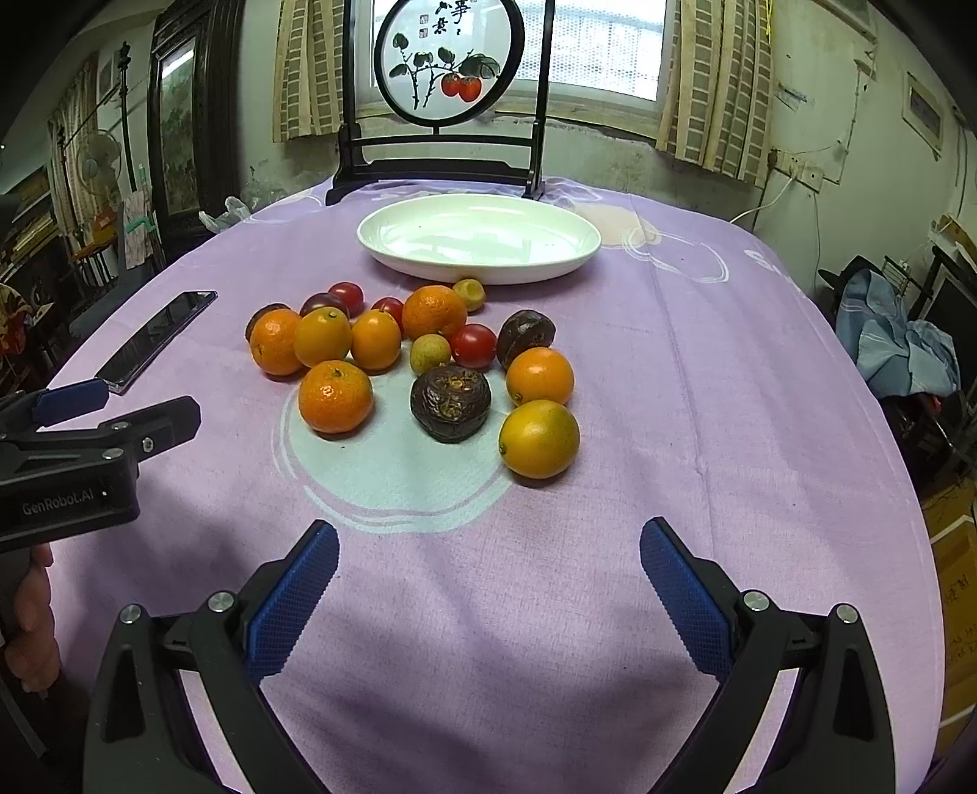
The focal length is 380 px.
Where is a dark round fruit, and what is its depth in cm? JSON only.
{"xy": [449, 398], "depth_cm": 19.6}
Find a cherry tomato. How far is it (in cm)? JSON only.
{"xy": [473, 346], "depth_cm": 23.2}
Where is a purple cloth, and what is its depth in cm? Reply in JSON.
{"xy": [490, 641], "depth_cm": 13.2}
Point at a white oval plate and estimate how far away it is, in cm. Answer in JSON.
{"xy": [449, 238], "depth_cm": 39.7}
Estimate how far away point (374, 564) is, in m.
0.15
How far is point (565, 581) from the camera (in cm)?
15.2
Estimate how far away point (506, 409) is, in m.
0.22
